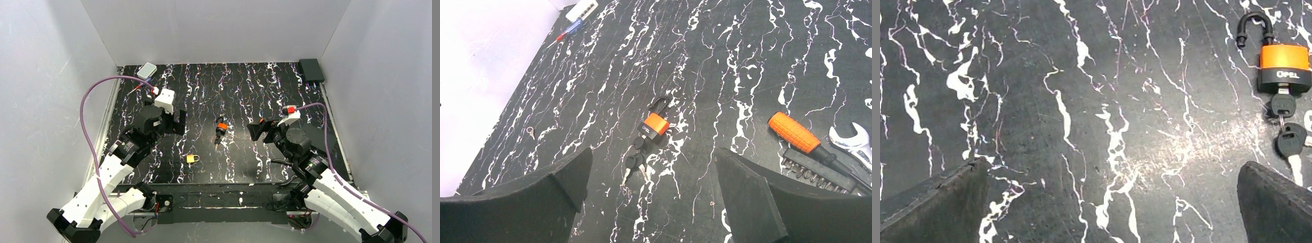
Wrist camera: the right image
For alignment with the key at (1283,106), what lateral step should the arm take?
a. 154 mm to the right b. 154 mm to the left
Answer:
a.
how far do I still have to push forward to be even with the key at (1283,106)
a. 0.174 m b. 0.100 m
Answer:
a.
